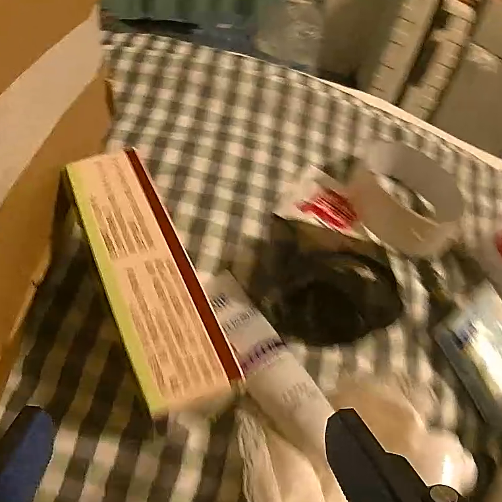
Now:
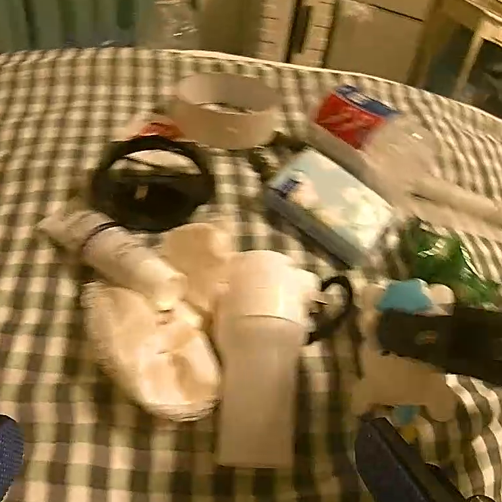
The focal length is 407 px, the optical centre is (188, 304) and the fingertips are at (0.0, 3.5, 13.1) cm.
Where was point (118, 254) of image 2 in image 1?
[292, 400]
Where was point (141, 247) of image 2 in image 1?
[320, 398]
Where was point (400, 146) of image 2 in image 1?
out of view
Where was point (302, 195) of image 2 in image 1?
[475, 348]
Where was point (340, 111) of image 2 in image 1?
out of view
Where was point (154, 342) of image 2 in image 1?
out of view
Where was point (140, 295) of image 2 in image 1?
[310, 464]
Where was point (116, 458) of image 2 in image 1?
out of view
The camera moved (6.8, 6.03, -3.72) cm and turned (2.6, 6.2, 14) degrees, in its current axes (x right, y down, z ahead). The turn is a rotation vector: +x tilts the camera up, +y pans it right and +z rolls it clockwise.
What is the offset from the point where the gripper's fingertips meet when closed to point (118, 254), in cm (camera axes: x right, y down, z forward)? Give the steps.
Same point in image 1: (292, 400)
Lens distortion: small
Without the rotation = (292, 400) rotated by (-2.6, -6.2, -14) degrees = (269, 394)
Disparity in x = 269 − 118 = 151 px
Pixels from centre = 269 − 188 = 81 px
Depth = (focal length × move right − pixels from centre × move ahead) / disparity = (407 × 6.8 − 81 × (-3.72)) / 151 = (2767.6 − (-301.32)) / 151 = 3068.92 / 151 = 20.3 cm
Right of the camera = (x − centre x) × depth / focal length = (118 − 188) × 20.3 / 407 = -3.5 cm
Down from the camera = (y − centre y) × depth / focal length = (254 − 304) × 20.3 / 407 = -2.5 cm
From the fingertips = (right, down, depth) − fingertips = (-3.5, -2.5, 20.3) − (0.0, 3.5, 13.1) = (-3.5, -6.0, 7.2) cm
Between the fingers? no
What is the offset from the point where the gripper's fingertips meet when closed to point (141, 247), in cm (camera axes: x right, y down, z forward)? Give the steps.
Same point in image 1: (320, 398)
Lens distortion: small
Without the rotation = (320, 398) rotated by (-2.6, -6.2, -14) degrees = (295, 385)
Disparity in x = 295 − 141 = 154 px
Pixels from centre = 295 − 188 = 107 px
Depth = (focal length × move right − pixels from centre × move ahead) / disparity = (407 × 6.8 − 107 × (-3.72)) / 154 = (2767.6 − (-398.04)) / 154 = 3165.64 / 154 = 20.6 cm
Right of the camera = (x − centre x) × depth / focal length = (141 − 188) × 20.6 / 407 = -2.4 cm
Down from the camera = (y − centre y) × depth / focal length = (247 − 304) × 20.6 / 407 = -2.9 cm
From the fingertips = (right, down, depth) − fingertips = (-2.4, -2.9, 20.6) − (0.0, 3.5, 13.1) = (-2.4, -6.4, 7.5) cm
Between the fingers? no
